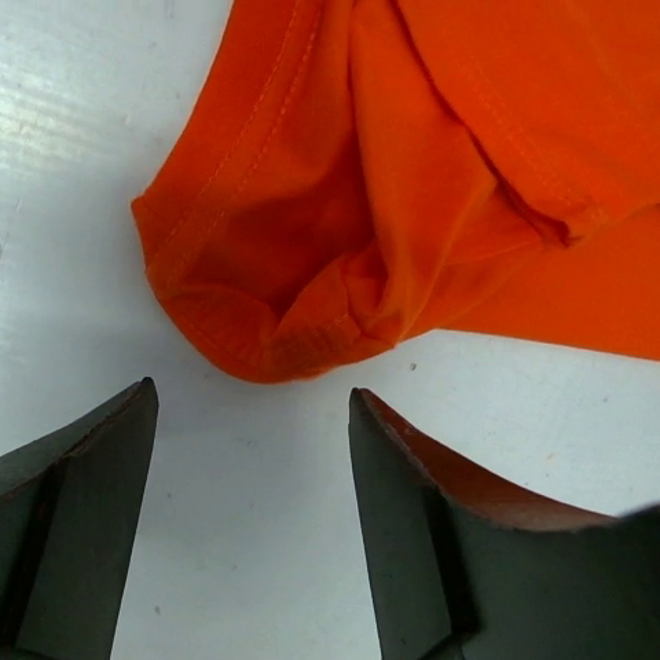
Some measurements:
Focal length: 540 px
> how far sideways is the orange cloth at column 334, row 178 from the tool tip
2.6cm to the right or so.
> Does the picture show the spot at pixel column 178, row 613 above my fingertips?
No.
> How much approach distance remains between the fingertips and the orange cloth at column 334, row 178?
Approx. 7.7cm.
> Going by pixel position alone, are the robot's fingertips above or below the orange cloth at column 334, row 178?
In the picture, the robot's fingertips are below the orange cloth at column 334, row 178.
